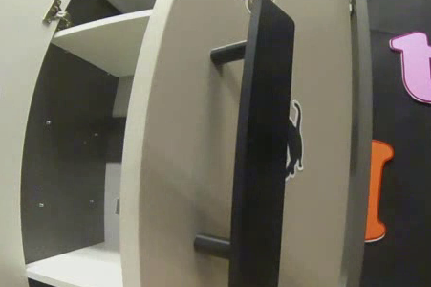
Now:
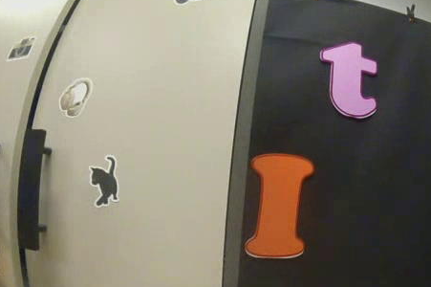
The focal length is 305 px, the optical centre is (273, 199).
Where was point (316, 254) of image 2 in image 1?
[398, 237]
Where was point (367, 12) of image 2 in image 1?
[425, 3]
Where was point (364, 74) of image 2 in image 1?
out of view
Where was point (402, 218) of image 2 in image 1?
out of view
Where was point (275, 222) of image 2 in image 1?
hidden
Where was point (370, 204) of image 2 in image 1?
out of view
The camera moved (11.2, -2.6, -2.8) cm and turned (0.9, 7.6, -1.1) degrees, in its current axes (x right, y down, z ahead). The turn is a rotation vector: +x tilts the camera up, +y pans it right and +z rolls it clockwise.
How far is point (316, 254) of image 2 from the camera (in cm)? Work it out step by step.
Same point in image 1: (398, 237)
Lens distortion: too large to triangulate
Depth: about 87.1 cm
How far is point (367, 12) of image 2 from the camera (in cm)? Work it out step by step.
Same point in image 1: (425, 3)
Lens distortion: too large to triangulate
Depth: about 88.9 cm
